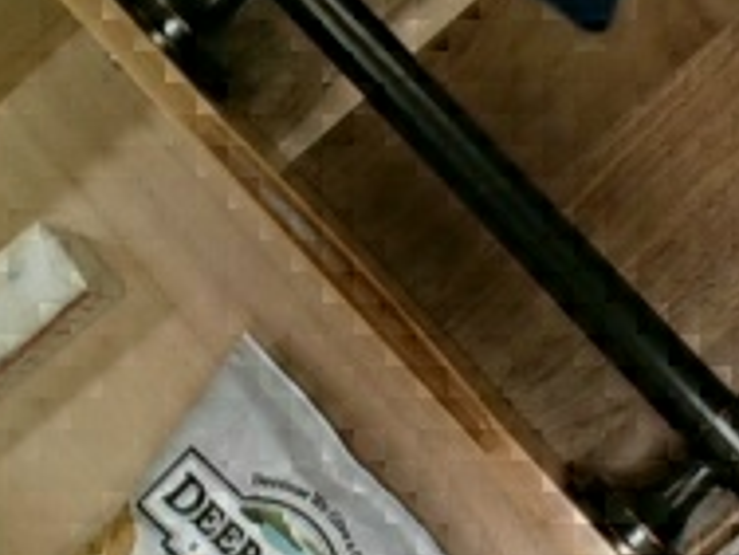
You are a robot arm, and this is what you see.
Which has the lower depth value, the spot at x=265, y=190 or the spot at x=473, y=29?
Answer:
The spot at x=265, y=190.
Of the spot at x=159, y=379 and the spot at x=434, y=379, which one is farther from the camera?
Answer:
The spot at x=159, y=379.
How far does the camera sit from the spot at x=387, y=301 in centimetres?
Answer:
37.8 cm.
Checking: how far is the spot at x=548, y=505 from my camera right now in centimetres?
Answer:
34.3 cm.
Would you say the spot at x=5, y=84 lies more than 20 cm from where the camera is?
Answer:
Yes.
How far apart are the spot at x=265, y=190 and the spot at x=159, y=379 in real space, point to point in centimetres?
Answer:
10.6 cm.
